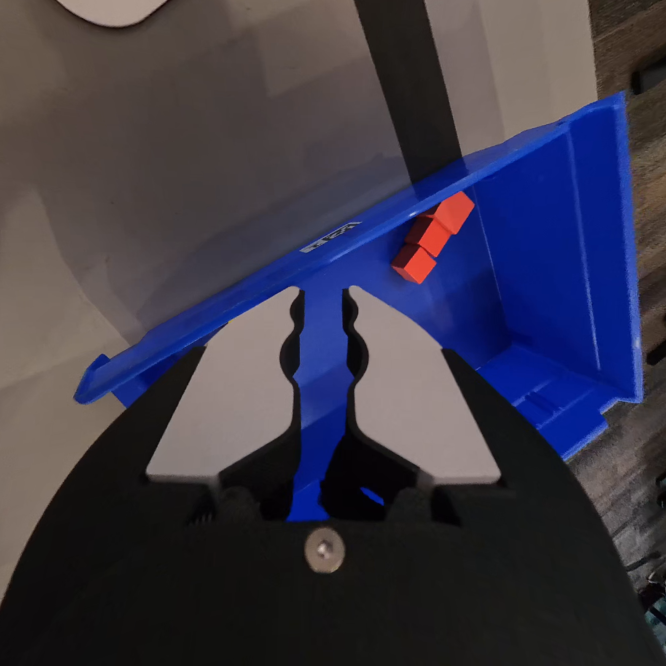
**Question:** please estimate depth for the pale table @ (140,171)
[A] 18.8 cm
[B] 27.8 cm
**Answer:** A

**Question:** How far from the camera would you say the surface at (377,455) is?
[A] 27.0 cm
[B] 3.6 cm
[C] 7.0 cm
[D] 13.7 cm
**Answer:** C

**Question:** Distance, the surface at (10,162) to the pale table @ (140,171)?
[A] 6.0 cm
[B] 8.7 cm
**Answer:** A

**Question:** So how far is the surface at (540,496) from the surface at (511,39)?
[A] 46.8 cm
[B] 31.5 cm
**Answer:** B

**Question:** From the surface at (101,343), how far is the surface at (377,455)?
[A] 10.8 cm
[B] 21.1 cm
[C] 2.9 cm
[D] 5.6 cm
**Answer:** B

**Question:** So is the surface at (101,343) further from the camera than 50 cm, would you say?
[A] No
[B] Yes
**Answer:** A

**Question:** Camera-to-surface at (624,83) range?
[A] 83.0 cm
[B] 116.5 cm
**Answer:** B

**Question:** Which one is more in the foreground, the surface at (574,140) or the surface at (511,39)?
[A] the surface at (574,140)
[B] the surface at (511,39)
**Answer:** A

